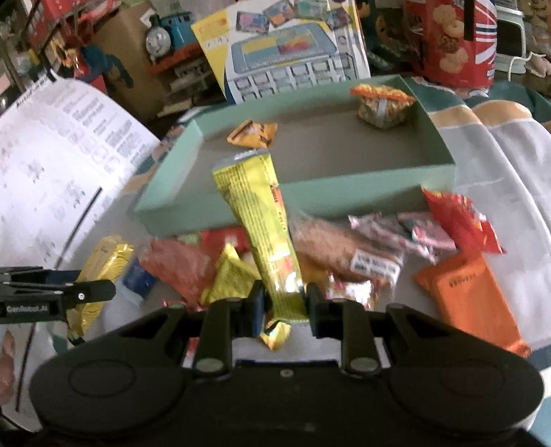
Could you work out the distance between the long yellow snack stick at [261, 232] and point [107, 384]? Spell it out. Nine centimetres
Could you work out the distance between point [191, 268] and the orange packet at [470, 295]? Spell it out. Twenty-six centimetres
Could you work out the distance between the green tray at [310, 200] and the red packet at [459, 218]? Spell it out. Fourteen centimetres
